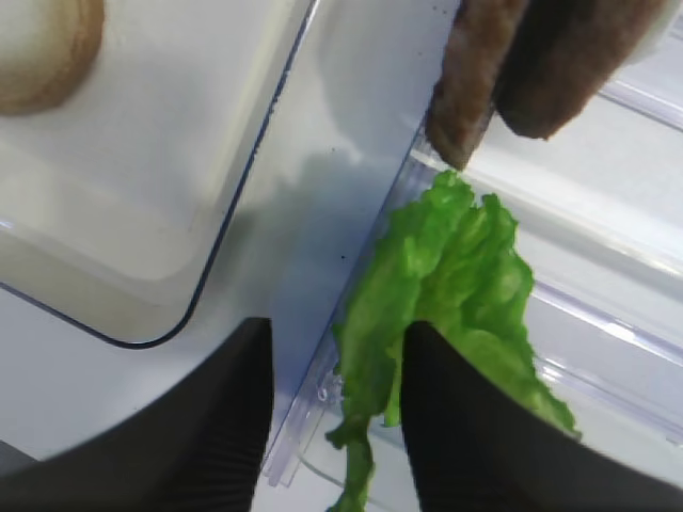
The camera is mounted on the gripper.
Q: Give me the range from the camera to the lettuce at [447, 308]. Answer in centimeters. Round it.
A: About 15 cm.
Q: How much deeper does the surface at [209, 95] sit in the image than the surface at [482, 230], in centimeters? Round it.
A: About 7 cm.
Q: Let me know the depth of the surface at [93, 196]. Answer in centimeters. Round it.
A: About 23 cm.
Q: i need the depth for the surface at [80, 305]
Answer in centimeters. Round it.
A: About 24 cm.
